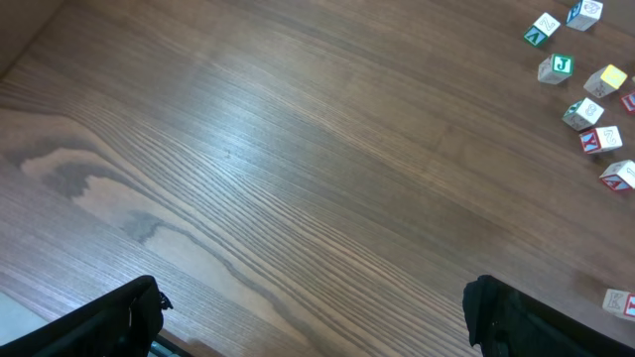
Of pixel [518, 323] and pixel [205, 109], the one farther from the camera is pixel [205, 109].
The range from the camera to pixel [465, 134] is 0.480 metres.
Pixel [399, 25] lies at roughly 0.517 metres from the camera.
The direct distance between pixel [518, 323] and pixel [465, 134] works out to 0.452 metres.
